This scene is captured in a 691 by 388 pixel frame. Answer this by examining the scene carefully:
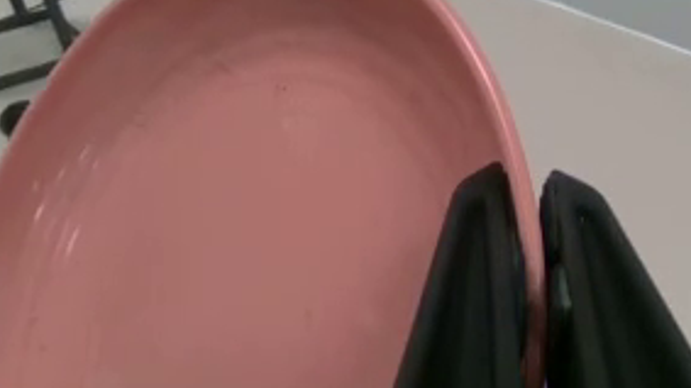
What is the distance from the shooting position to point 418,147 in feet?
0.464

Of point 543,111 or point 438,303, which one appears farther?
point 543,111

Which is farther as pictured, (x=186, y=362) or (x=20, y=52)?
(x=20, y=52)

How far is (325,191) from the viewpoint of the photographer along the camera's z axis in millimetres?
157

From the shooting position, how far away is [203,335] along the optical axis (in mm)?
172

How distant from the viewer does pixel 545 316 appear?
0.098 meters

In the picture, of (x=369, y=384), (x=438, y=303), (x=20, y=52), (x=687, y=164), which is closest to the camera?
(x=438, y=303)

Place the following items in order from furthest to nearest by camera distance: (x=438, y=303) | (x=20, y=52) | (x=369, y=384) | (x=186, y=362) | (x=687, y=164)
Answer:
(x=20, y=52), (x=687, y=164), (x=186, y=362), (x=369, y=384), (x=438, y=303)

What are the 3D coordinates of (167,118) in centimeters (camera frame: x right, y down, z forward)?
(-3.9, -1.7, 18.6)

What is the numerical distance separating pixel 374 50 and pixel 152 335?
81 millimetres

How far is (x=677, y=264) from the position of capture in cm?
47.8

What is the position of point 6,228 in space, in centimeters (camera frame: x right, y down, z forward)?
(-8.0, 0.8, 20.1)

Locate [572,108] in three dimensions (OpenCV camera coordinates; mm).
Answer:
(188, -71, 642)

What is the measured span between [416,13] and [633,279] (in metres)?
0.065

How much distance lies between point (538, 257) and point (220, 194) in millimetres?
90

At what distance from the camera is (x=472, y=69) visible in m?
0.120

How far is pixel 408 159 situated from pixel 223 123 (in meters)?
0.051

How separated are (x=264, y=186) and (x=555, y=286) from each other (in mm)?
84

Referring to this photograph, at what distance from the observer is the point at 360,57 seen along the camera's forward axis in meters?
0.153

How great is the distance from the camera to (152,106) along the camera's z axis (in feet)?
0.618

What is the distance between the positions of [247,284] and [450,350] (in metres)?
0.086

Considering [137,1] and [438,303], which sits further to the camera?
[137,1]

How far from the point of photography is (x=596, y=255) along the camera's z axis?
9.8cm
